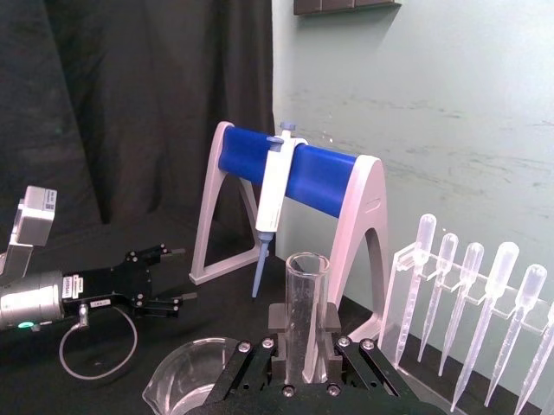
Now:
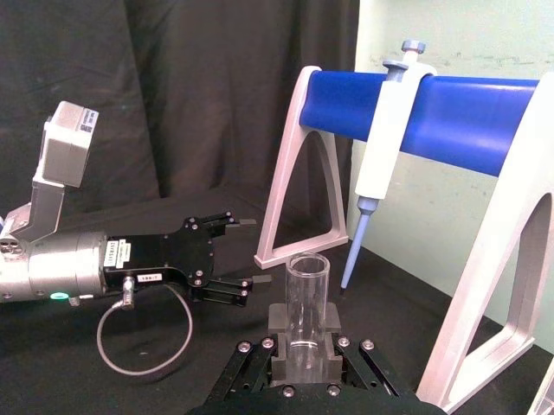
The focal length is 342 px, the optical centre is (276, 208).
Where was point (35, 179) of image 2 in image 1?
[10, 243]
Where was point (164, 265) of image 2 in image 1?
[112, 293]
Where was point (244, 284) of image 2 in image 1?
[176, 301]
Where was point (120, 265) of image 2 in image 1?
[76, 296]
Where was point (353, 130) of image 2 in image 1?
[256, 177]
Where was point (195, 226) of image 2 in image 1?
[135, 259]
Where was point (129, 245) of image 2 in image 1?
[81, 279]
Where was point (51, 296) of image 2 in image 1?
[19, 325]
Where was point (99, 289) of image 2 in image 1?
[59, 316]
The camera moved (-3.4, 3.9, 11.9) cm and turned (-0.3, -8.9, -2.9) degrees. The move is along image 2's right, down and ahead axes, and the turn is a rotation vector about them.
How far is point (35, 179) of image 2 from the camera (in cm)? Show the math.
Same point in image 1: (10, 243)
Lens distortion: small
Corrected for the turn = (10, 243) rotated by (0.3, 8.9, 2.9) degrees = (86, 227)
Parallax in x = 86 - 35 = 51 px
Pixels from centre = 86 - 276 = -190 px
Depth = (focal length * move right - pixels from centre * move ahead) / parallax = (342 * (-3.4) - (-190) * 11.9) / 51 = (-1162.8 - (-2261)) / 51 = 1098.2 / 51 = 21.5 cm
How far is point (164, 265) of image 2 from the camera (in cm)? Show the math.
Same point in image 1: (112, 293)
Lens distortion: small
Corrected for the turn = (112, 293) rotated by (0.3, 8.9, 2.9) degrees = (170, 280)
Parallax in y = 280 - 265 = 15 px
Pixels from centre = 280 - 208 = 72 px
Depth = (focal length * move down - pixels from centre * move ahead) / parallax = (342 * 3.9 - 72 * 11.9) / 15 = (1333.8 - 856.8) / 15 = 477 / 15 = 31.8 cm
